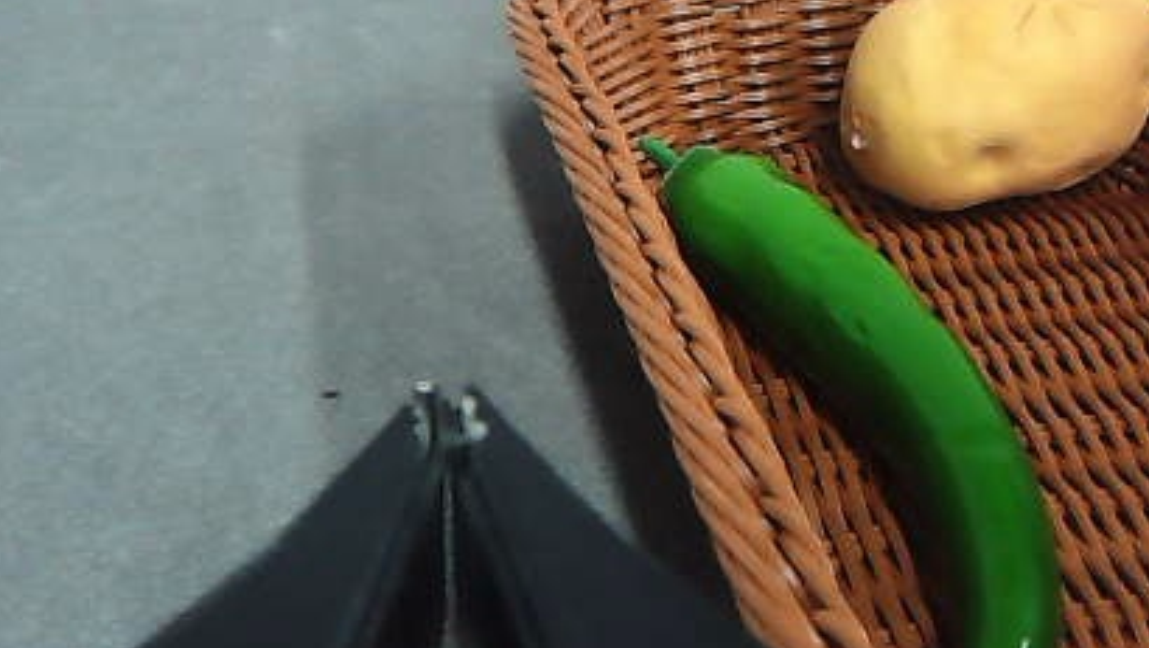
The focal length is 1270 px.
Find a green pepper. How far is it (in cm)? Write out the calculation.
Position in the image: (814, 290)
Edges: (834, 411), (950, 334)
Apparent size = sqrt((950 - 834)^2 + (411 - 334)^2) = 139 px
True size ≈ 2.9 cm
Distance from the camera = focal length * true size / apparent size = 1270 * 2.9 / 139 = 26.5 cm
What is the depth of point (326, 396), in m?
0.30
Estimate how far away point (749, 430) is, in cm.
20.7
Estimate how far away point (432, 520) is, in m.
0.11
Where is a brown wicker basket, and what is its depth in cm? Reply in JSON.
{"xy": [1139, 309], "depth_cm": 30.1}
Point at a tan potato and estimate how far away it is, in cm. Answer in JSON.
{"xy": [1015, 65], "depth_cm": 29.9}
